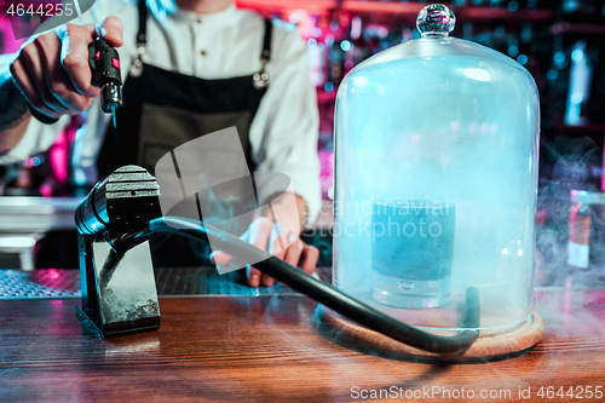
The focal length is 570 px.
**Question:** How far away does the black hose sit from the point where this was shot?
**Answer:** approx. 55.1 cm

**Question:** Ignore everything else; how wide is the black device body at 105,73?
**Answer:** approx. 3.7 cm

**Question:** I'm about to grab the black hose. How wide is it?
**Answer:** approx. 1.6 cm

